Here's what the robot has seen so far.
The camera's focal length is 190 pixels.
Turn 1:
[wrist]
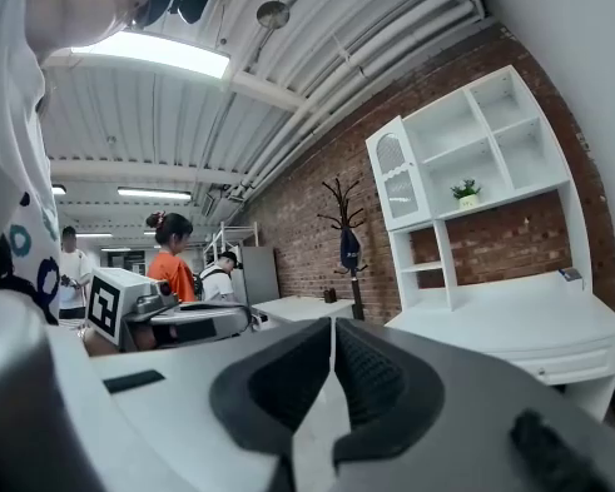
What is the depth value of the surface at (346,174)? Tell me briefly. Roughly 68.8 inches.
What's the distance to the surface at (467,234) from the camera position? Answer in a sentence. It's about 37.1 inches away.
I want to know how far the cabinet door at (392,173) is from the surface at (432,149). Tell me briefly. About 14.7 inches.
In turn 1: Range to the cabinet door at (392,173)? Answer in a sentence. It's about 40.0 inches away.
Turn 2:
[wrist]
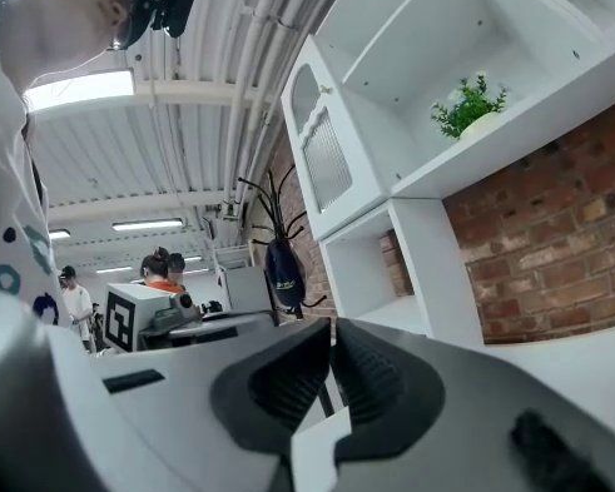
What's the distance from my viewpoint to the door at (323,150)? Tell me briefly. 18.6 inches or so.
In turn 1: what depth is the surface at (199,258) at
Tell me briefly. 183.4 inches or so.
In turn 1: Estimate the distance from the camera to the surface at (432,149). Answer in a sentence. Its depth is about 39.1 inches.
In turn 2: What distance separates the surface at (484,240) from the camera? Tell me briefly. 15.3 inches, roughly.
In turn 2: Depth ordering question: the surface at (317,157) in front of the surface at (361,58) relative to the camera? No.
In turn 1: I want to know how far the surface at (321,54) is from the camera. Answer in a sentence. It's 48.5 inches away.
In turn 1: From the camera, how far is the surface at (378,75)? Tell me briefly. 44.8 inches from the camera.
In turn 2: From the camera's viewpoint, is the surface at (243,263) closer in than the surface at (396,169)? No.
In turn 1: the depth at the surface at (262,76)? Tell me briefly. Somewhere near 56.3 inches.
